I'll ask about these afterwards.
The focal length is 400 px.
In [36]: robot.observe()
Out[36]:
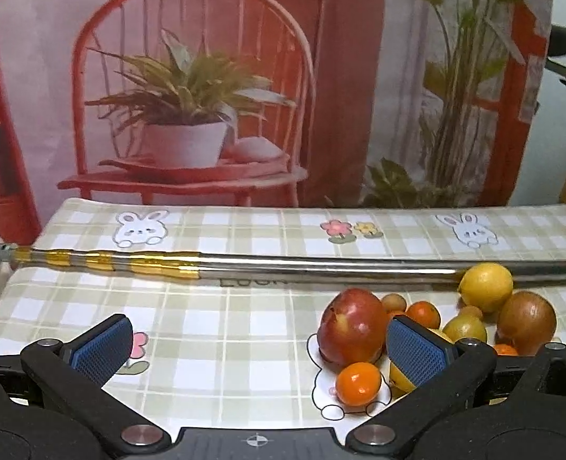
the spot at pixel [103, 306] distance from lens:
37.6 cm
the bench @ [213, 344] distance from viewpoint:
35.1 cm
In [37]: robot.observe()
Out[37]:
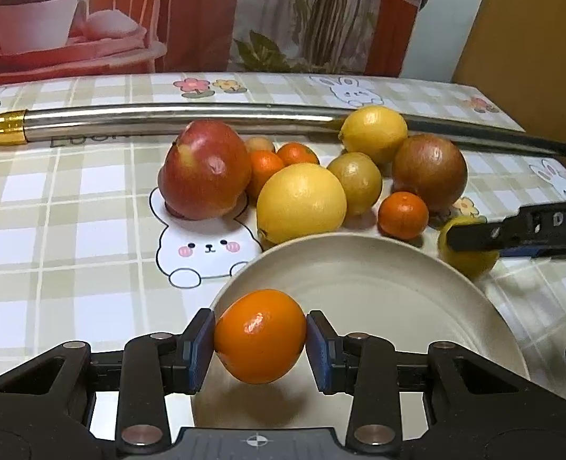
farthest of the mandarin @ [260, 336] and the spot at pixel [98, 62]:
the spot at pixel [98, 62]
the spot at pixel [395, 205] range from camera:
28.4 cm
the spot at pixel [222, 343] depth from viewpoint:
14.1 cm
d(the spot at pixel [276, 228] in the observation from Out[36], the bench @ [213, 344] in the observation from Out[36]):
20.1 cm
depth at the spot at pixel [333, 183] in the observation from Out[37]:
25.4 cm
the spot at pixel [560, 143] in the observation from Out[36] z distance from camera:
107.0 cm
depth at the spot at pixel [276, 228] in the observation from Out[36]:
51.1 cm
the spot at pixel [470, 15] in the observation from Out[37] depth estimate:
103.8 cm
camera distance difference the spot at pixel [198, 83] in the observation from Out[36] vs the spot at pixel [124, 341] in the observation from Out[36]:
46.9 cm
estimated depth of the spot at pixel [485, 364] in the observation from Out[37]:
8.4 cm
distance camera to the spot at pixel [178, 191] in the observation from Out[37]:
24.0 cm
